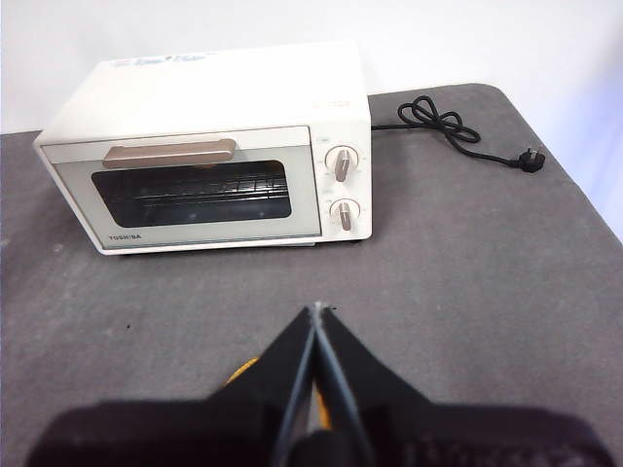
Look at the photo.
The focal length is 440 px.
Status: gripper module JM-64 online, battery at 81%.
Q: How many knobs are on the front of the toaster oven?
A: There are two knobs on the front of the toaster oven.
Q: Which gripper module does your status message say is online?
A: The gripper module online is JM-64.
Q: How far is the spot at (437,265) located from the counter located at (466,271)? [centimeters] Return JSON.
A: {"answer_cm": 3.6}
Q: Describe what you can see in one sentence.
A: A white toaster oven with its black power cord unplugged sits on a dark grey surface, with my dark gripper in the foreground partly hiding something orange-yellow.
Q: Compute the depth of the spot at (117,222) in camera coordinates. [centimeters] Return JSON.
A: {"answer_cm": 55.4}
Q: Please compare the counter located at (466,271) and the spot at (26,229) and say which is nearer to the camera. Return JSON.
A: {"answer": "counter located at (466,271)"}
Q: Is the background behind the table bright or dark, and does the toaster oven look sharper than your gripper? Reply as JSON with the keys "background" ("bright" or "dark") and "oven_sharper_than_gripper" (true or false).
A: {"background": "bright", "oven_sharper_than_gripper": true}
